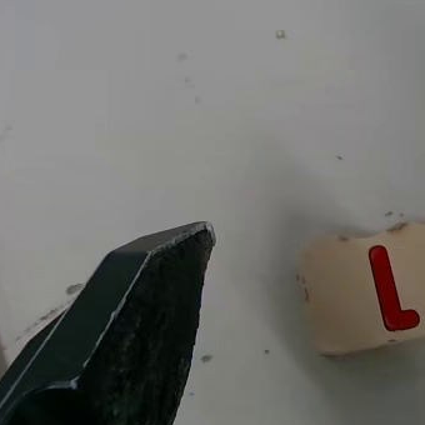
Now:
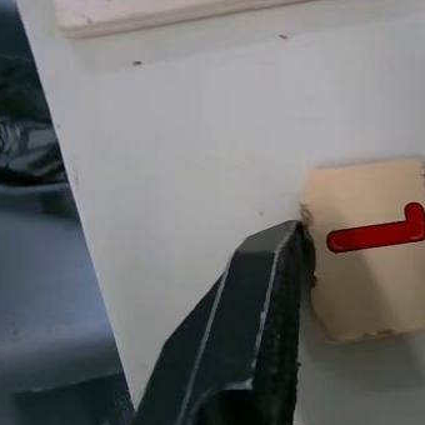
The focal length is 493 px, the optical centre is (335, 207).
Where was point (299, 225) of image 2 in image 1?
on the gripper
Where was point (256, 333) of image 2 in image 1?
on the gripper
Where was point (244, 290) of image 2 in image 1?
on the gripper
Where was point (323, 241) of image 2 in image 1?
moved
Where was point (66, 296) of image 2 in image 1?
out of view
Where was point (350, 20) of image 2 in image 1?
out of view
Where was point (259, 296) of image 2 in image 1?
on the gripper
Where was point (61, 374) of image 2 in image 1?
out of view
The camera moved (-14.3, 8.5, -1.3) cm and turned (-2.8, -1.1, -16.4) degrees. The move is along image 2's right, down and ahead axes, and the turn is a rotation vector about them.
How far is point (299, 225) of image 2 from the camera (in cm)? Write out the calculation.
Same point in image 1: it moves with the camera, so can't triangulate
Depth by eye ≈ 10.0 cm
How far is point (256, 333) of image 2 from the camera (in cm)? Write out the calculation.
Same point in image 1: it moves with the camera, so can't triangulate
Depth by eye ≈ 6.3 cm
